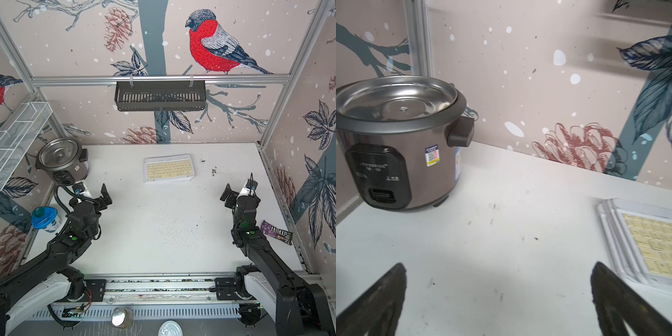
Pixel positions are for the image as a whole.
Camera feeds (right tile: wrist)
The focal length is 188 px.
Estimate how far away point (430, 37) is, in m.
0.472
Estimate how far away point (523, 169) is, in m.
0.476
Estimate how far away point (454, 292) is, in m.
0.243
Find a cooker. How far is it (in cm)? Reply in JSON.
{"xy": [396, 142], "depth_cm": 22.6}
